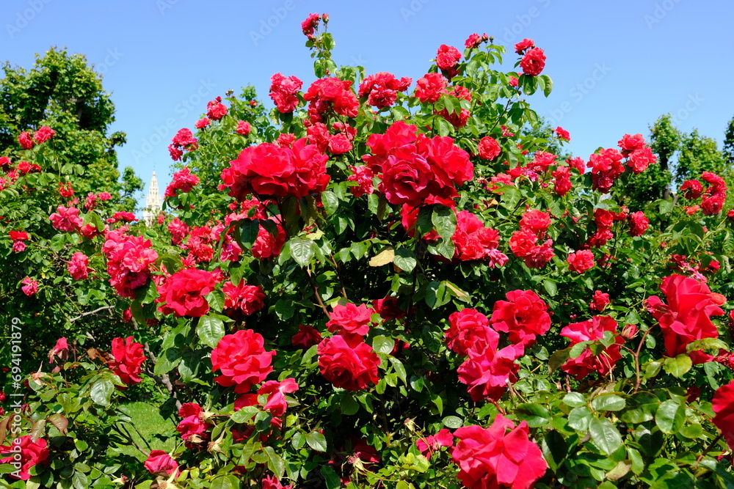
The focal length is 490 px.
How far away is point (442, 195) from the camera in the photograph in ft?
4.71

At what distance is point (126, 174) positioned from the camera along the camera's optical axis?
17.1m

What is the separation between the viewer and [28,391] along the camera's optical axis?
2982 millimetres

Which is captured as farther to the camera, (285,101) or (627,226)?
(627,226)

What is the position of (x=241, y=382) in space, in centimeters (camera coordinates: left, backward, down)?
(42, -161, 46)

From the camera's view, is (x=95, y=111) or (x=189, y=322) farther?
(x=95, y=111)

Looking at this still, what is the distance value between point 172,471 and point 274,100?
1771 millimetres

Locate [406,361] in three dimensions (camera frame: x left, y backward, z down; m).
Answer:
(-0.15, -1.83, 0.44)

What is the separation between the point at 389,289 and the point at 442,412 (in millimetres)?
603

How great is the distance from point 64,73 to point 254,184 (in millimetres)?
18381

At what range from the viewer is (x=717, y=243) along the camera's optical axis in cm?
348

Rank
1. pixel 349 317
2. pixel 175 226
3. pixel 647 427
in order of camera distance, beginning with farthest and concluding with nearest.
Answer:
1. pixel 175 226
2. pixel 349 317
3. pixel 647 427

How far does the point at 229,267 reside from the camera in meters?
2.12

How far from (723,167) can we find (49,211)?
920 inches

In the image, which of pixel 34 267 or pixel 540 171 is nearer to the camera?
pixel 540 171

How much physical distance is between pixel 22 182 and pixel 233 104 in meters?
2.04

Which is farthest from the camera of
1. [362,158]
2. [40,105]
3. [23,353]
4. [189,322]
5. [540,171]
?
[40,105]

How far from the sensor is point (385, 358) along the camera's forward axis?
5.03ft

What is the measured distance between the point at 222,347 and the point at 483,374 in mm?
844

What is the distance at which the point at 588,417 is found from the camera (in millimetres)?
1003

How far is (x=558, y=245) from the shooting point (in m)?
2.64

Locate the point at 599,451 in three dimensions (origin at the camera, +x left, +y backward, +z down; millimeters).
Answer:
(-512, -1075, 456)

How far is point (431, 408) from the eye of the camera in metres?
1.93
